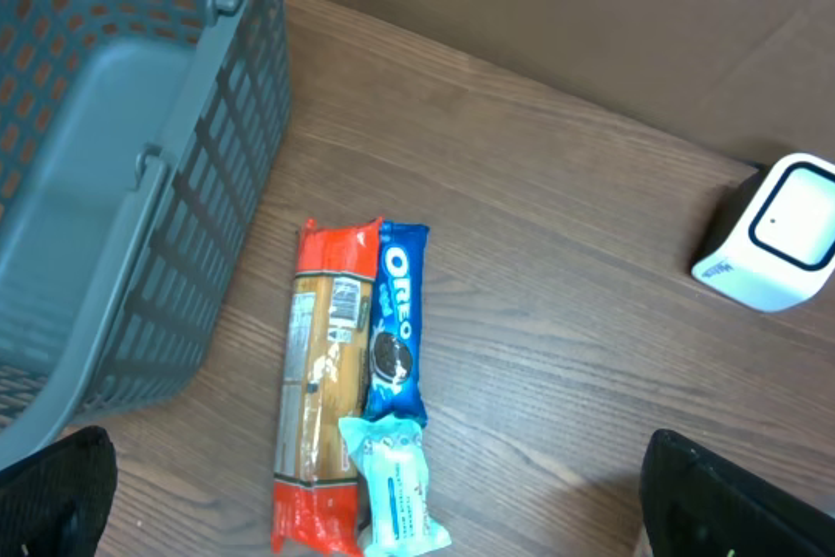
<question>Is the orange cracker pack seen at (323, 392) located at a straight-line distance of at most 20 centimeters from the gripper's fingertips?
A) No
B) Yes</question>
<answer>A</answer>
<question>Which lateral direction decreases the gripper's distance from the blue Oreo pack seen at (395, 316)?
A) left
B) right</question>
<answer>B</answer>
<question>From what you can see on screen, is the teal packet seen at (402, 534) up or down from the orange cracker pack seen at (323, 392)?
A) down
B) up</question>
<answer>A</answer>
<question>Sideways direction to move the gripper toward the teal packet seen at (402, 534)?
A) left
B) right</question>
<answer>B</answer>
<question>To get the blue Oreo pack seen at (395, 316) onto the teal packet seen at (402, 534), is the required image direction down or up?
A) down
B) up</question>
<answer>A</answer>
